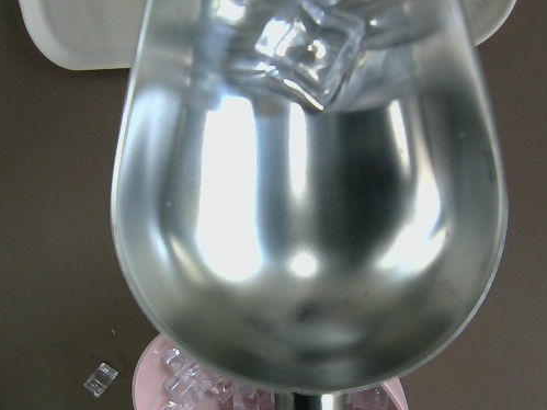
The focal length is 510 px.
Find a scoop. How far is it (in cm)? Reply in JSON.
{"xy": [310, 218], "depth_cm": 14.0}
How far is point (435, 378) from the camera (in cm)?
40.0
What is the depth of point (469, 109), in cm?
15.0
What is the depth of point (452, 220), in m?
0.140
